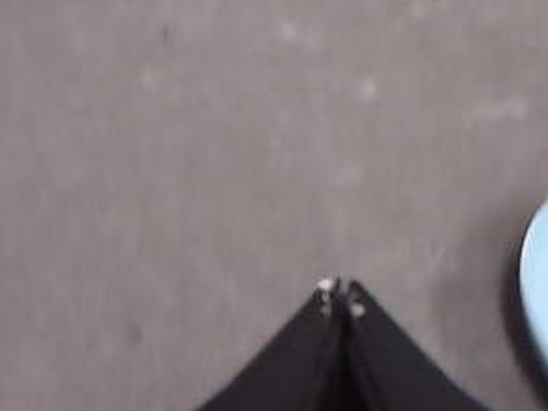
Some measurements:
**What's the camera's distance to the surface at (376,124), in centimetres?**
45.2 cm

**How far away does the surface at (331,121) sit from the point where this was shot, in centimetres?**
45.1 cm

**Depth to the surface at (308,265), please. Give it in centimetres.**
35.6 cm

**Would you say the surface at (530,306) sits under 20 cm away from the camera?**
No

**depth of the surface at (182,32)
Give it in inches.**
20.5 in

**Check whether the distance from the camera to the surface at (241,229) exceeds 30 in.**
No

